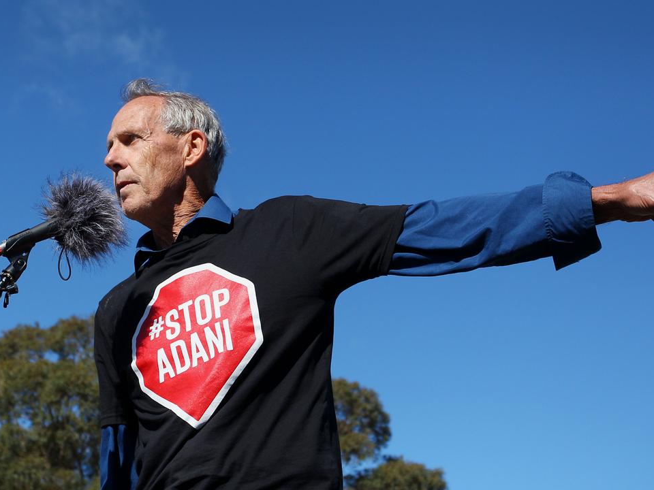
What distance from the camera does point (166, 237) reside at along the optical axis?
3500 mm

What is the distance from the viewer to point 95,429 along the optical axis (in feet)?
76.7

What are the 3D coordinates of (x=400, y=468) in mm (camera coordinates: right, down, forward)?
(2754, 8422, 31955)

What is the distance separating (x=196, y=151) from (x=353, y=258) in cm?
108

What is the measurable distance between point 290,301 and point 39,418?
22.5m

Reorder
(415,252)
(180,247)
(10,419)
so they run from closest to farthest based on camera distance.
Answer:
(415,252)
(180,247)
(10,419)

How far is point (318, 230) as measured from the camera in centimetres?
295

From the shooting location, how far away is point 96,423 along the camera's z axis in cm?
2390

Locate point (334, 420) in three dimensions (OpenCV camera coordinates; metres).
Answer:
(0.03, 0.59, 2.84)

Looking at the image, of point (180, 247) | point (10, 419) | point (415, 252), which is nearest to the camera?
point (415, 252)

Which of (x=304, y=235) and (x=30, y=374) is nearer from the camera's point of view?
(x=304, y=235)

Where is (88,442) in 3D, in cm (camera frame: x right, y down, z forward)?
(-665, 550, 2352)

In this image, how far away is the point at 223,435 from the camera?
2.68 metres

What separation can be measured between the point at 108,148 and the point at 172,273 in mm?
763

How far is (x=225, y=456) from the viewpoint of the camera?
264 centimetres

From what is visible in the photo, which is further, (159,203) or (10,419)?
(10,419)

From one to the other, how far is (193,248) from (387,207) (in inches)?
31.0

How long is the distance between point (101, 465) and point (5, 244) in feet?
2.97

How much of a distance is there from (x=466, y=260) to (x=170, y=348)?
1.09 metres

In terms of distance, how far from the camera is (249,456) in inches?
103

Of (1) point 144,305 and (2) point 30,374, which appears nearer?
(1) point 144,305

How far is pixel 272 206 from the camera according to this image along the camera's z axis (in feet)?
10.4

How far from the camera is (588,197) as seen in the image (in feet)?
8.06
